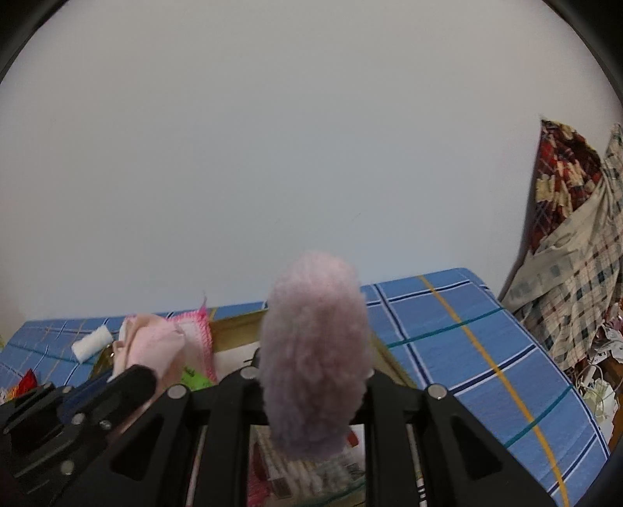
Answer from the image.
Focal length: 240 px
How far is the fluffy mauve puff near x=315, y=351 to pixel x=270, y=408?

approximately 3 cm

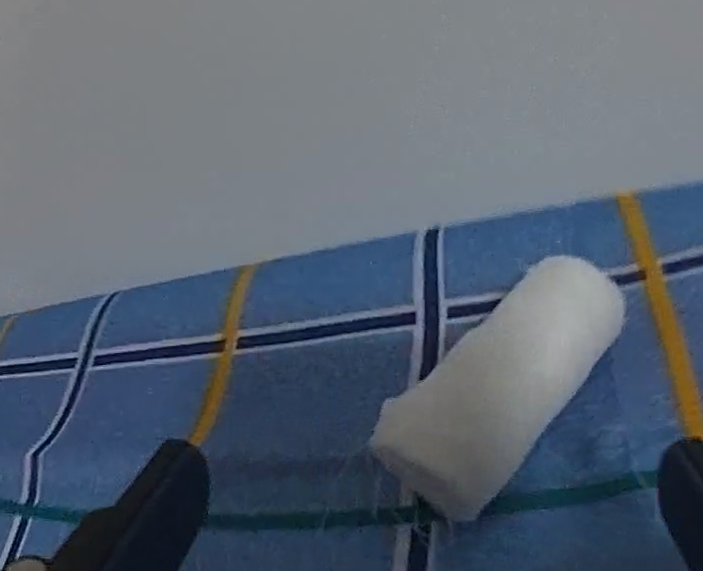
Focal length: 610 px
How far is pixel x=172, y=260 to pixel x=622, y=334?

approximately 20 cm

